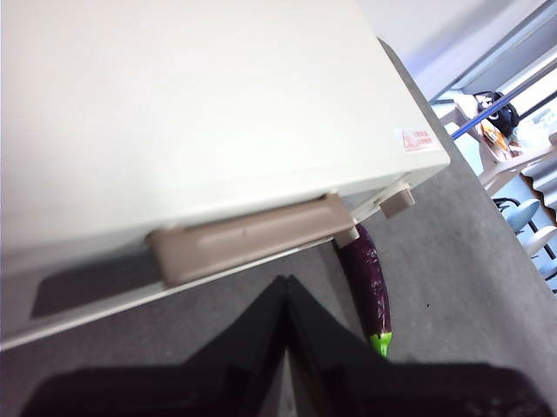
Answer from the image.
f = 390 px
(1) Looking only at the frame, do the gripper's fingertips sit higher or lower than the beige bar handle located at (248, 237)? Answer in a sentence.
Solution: The gripper's fingertips are lower in the frame.
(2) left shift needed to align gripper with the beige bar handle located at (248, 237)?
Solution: yes
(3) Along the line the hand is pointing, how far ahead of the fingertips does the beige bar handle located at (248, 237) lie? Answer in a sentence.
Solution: The axial distance from the jaws to the beige bar handle located at (248, 237) is 8.9 cm.
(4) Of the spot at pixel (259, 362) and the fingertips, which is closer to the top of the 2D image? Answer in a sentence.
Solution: The fingertips are nearer the top of the 2D image than the spot at pixel (259, 362).
